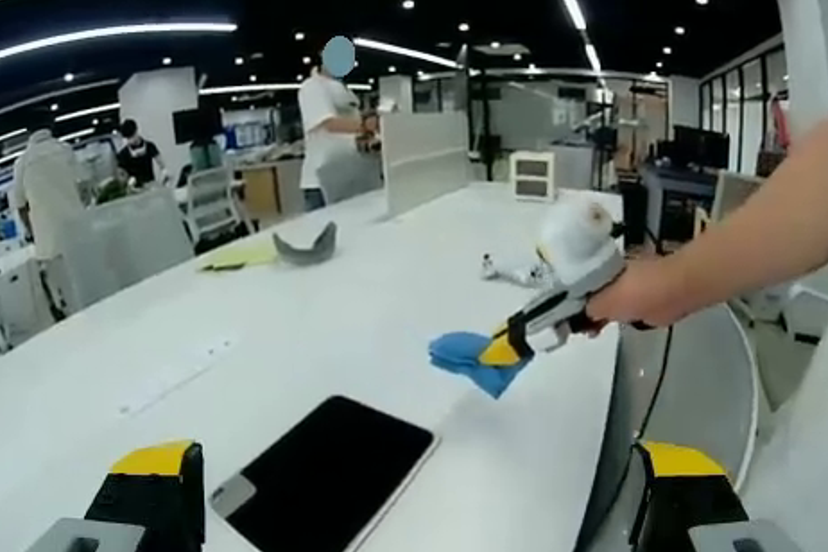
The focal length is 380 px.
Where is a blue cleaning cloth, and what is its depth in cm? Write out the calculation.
Position in the image: (454, 352)
Opposite edges: (437, 338), (513, 379)
Apparent size = √((513 − 437)² + (379 − 338)²) = 86 px
True size ≈ 9.6 cm
Depth = focal length × true size ÷ apparent size = 380 × 9.6 ÷ 86 = 42.4 cm
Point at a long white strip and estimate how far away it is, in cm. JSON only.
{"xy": [219, 25], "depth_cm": 349.1}
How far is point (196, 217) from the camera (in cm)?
274.0
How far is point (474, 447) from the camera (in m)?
0.399
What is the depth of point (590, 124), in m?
4.977
